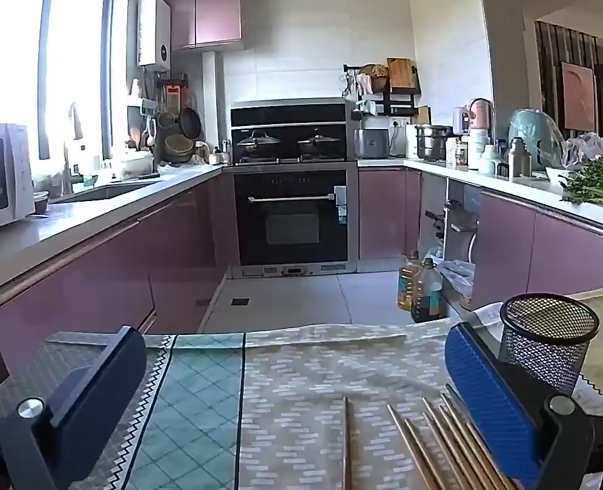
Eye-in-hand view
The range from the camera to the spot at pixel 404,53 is 2.64 metres.
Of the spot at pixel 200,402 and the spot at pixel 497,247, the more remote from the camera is the spot at pixel 497,247.
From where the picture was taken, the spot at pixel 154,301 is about 1.17 metres away.
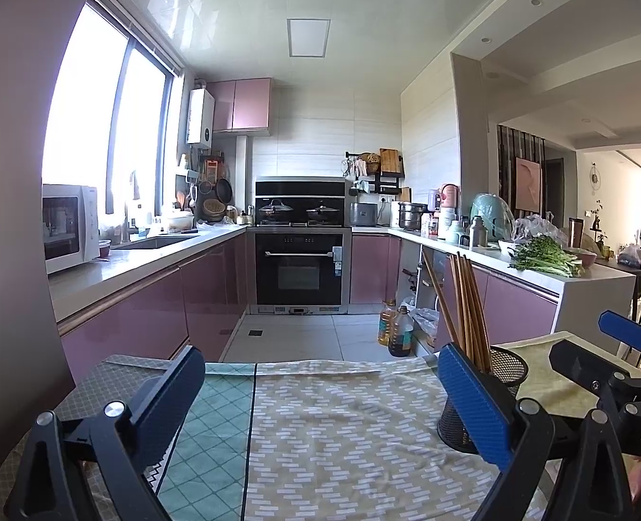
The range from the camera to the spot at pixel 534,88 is 1.79 metres.
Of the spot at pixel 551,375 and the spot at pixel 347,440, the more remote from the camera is the spot at pixel 551,375.
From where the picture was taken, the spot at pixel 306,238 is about 2.41 metres away.
